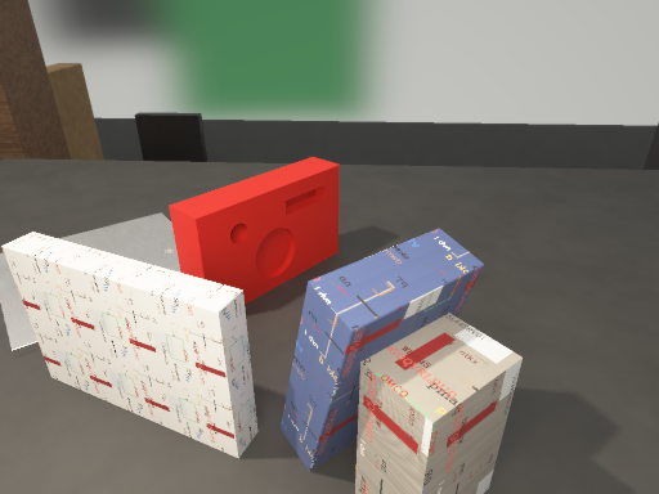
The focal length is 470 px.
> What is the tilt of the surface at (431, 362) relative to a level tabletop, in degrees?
0 deg
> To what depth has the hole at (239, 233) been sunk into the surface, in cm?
1.9 cm
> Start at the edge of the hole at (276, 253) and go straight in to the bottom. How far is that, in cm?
0.7 cm
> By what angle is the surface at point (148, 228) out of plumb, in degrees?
90 deg
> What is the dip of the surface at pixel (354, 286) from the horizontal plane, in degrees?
15 deg
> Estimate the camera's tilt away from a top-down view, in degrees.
61 deg
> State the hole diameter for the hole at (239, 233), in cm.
1.9 cm
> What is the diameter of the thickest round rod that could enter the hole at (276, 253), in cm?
5.2 cm
